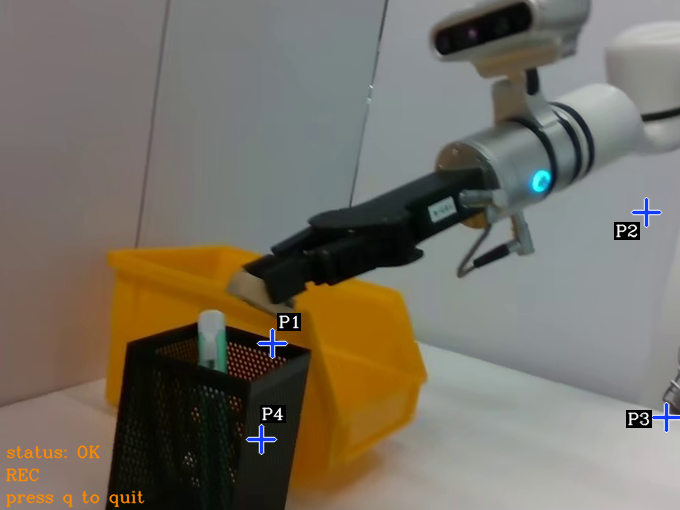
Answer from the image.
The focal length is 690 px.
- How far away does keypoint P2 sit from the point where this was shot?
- Approximately 80.2 cm.
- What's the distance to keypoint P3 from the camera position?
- Approximately 74.4 cm.
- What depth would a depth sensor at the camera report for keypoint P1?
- Approximately 38.6 cm.
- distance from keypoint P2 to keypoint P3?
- Approximately 22.8 cm.
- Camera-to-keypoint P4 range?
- Approximately 34.1 cm.
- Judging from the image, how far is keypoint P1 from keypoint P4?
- Approximately 6.1 cm.
